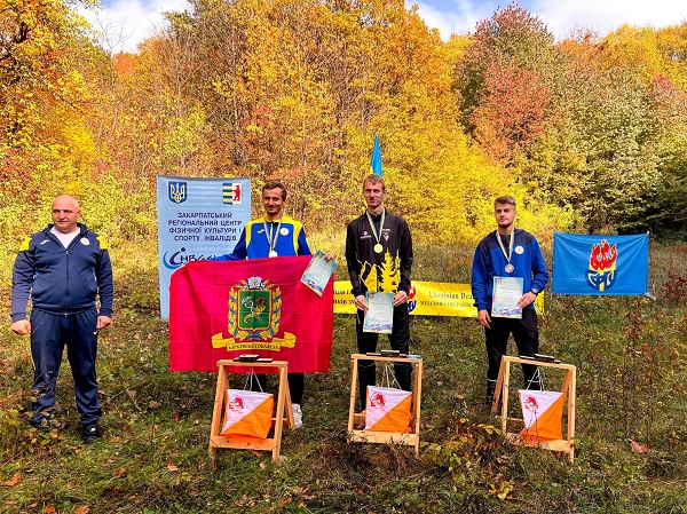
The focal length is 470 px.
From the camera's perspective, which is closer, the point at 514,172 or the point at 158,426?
the point at 158,426

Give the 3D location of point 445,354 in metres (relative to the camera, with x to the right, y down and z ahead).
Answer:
(1.52, 1.45, 7.01)

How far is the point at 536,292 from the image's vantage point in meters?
4.29

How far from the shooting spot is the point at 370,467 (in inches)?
142

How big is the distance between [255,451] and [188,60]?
20405mm

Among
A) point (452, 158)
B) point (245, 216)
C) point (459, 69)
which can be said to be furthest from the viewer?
point (459, 69)

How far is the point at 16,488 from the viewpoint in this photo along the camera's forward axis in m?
3.42

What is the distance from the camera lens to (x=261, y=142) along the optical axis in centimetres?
1866

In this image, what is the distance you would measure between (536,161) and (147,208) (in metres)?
20.0

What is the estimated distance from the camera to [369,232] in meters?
4.29

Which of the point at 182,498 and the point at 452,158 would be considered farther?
the point at 452,158

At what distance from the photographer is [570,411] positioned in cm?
384

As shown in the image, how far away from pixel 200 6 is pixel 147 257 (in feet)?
48.3

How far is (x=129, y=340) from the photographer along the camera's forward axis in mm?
7105

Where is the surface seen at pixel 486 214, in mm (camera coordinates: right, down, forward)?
(5369, -1596, 17766)

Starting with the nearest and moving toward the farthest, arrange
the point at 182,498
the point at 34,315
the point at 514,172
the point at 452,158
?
the point at 182,498
the point at 34,315
the point at 452,158
the point at 514,172

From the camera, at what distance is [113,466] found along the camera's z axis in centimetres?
376

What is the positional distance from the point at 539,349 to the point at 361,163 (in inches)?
399

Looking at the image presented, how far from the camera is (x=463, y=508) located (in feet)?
10.3

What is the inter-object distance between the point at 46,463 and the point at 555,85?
31621mm

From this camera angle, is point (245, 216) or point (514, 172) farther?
point (514, 172)

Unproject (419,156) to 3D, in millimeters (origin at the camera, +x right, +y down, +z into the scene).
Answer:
(2467, -3264, 15281)

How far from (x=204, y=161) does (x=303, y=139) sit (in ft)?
13.3
